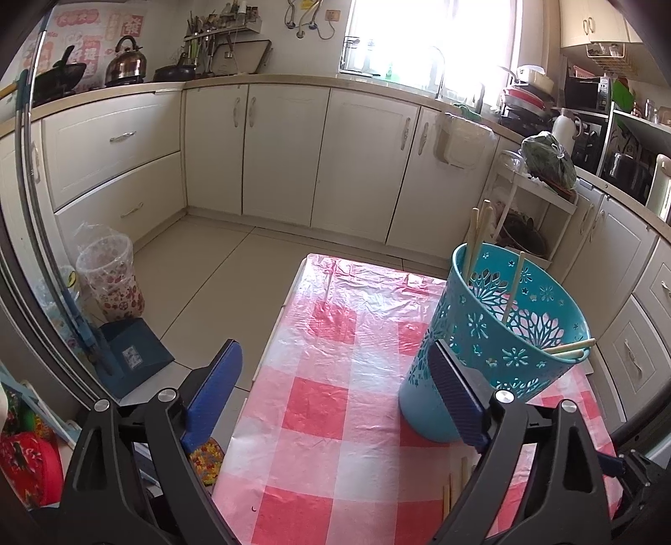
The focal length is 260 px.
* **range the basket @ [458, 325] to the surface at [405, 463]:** 0.14 metres
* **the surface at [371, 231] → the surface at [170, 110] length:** 1.17 metres
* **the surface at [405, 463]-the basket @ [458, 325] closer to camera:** the basket @ [458, 325]
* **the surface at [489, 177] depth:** 0.92 metres
